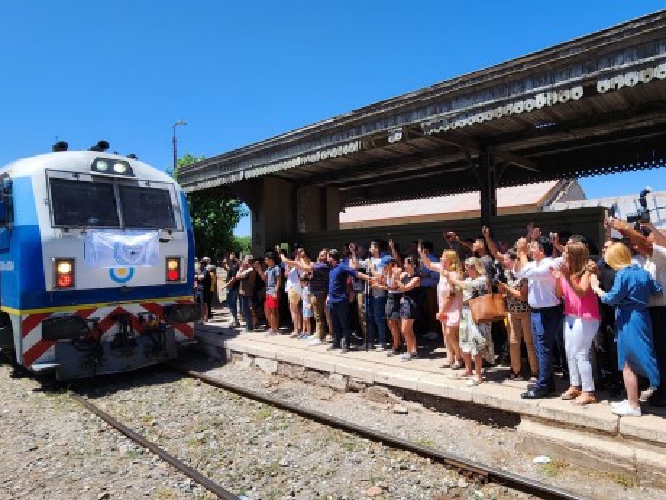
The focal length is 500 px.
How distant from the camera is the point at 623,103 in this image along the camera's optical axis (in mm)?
5855

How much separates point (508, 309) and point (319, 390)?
2.80m

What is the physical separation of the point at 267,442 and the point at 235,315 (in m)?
5.73

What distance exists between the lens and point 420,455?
4514 mm

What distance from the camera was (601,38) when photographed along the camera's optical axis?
5076 millimetres

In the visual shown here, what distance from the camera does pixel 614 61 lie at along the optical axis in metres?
4.68

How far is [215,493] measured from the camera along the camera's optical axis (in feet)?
13.5

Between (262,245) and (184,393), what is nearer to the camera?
(184,393)

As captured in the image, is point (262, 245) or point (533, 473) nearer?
point (533, 473)

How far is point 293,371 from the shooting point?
7.34 m

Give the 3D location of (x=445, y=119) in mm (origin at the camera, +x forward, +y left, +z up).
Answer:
(6359, -1468, 1695)

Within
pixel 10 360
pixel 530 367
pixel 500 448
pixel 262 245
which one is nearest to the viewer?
pixel 500 448

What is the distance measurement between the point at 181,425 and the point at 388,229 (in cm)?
531

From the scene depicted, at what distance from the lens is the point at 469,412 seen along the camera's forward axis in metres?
5.17

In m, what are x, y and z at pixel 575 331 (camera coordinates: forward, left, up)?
(4.55, -2.33, -0.78)

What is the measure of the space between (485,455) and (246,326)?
6.50 meters

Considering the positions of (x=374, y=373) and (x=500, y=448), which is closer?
(x=500, y=448)

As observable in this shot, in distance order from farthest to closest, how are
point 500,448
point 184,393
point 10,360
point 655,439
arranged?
point 10,360 → point 184,393 → point 500,448 → point 655,439

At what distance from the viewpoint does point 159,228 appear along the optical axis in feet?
26.6

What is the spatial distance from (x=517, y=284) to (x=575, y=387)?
1.22m

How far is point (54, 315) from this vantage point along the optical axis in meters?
7.09

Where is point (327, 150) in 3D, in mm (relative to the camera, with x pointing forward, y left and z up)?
(8071, 57, 1604)

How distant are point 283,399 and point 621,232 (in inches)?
175
